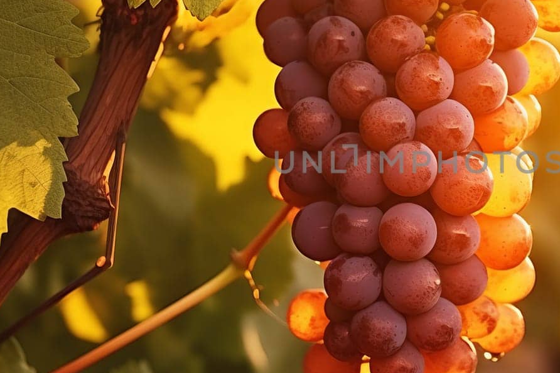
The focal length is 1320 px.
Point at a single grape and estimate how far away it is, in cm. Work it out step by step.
Location: (510, 183)
Opposite edges: (502, 216), (516, 147)
Span in pixels = √((516 - 502)² + (216 - 147)²) = 70 px
Actual span ≈ 2.2 cm
Depth = focal length · actual span / span in pixels = 1320 · 2.2 / 70 = 41.5 cm
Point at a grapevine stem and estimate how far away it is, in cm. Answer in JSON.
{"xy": [153, 321], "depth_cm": 47.4}
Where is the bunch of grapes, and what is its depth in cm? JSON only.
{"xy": [406, 157], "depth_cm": 39.4}
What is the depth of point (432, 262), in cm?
41.1
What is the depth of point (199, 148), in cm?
62.9
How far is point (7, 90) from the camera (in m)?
0.379
